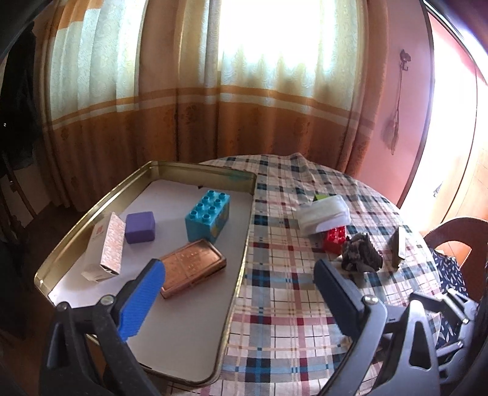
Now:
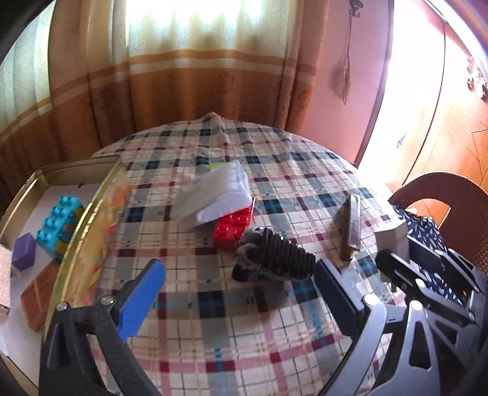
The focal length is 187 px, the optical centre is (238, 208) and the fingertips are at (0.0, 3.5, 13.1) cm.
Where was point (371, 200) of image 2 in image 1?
[410, 234]
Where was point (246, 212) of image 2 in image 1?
[343, 229]
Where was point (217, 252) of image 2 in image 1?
[325, 252]
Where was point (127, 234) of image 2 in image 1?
[257, 232]
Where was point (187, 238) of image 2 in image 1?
[304, 241]
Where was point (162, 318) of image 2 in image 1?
[296, 289]
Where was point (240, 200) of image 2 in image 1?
[346, 219]
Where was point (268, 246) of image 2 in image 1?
[368, 243]
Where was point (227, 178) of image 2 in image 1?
[338, 204]
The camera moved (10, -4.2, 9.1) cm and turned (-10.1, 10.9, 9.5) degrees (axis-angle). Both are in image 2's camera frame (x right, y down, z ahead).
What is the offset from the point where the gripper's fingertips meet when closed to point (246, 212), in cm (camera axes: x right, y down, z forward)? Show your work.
In image 1: (343, 229)
Lens distortion: too large to triangulate
Estimated depth ≈ 18.5 cm
Right of the camera = (x - centre x) * depth / focal length = (246 - 238) * 18.5 / 187 = 0.8 cm
Down from the camera = (y - centre y) * depth / focal length = (212 - 208) * 18.5 / 187 = 0.4 cm
Offset = (right, down, depth) - fingertips = (0.8, 0.4, 18.5) - (0.0, 3.5, 13.1) = (0.8, -3.1, 5.4) cm
Is that point where the fingertips would close? no
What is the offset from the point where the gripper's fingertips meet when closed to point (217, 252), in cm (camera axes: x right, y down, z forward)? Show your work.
In image 1: (325, 252)
Lens distortion: too large to triangulate
Estimated depth ≈ 17.3 cm
Right of the camera = (x - centre x) * depth / focal length = (217 - 238) * 17.3 / 187 = -1.9 cm
Down from the camera = (y - centre y) * depth / focal length = (252 - 208) * 17.3 / 187 = 4.1 cm
Offset = (right, down, depth) - fingertips = (-1.9, 4.1, 17.3) - (0.0, 3.5, 13.1) = (-1.9, 0.6, 4.2) cm
Is that point where the fingertips would close? no
